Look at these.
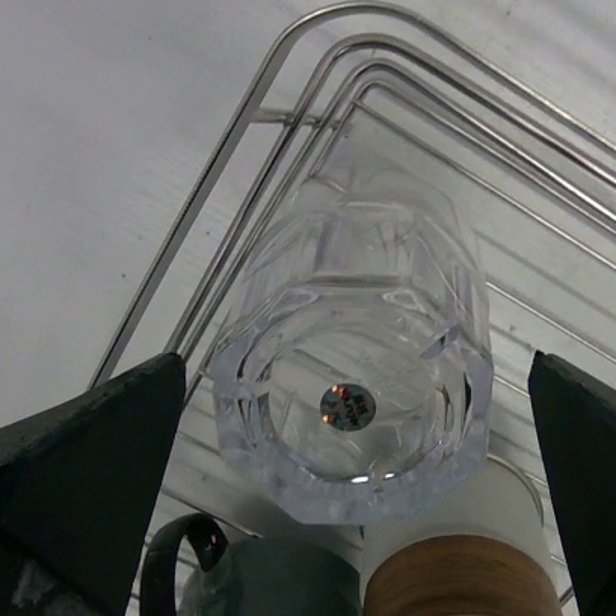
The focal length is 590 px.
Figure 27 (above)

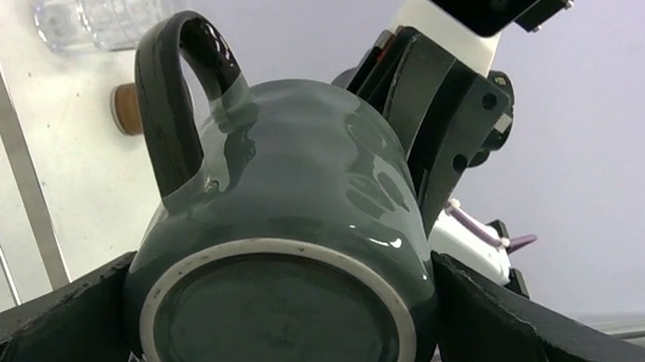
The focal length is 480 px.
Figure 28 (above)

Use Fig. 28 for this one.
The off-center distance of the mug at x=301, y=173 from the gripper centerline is 0.6 cm to the right.
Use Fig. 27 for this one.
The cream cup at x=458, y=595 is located 7.4 cm from the end effector's fingertips.
